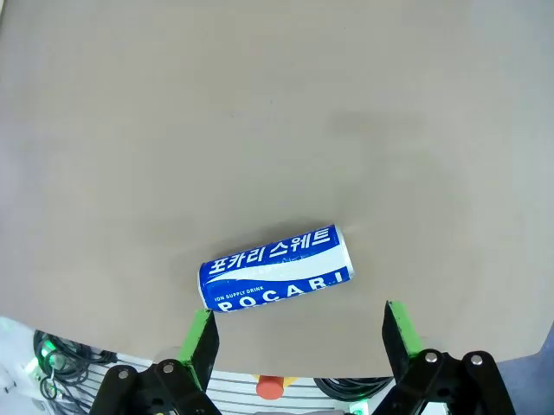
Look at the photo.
<question>How long would a straight line from the surface at <96, 25> to the surface at <129, 68> be?</question>
<answer>Roughly 8.2 centimetres.</answer>
<question>What is the Euclidean distance between the surface at <126, 159> and the surface at <35, 295>?</question>
<answer>Roughly 28.3 centimetres.</answer>
<question>please estimate depth for the surface at <126, 159></question>
<answer>Roughly 30.2 centimetres.</answer>
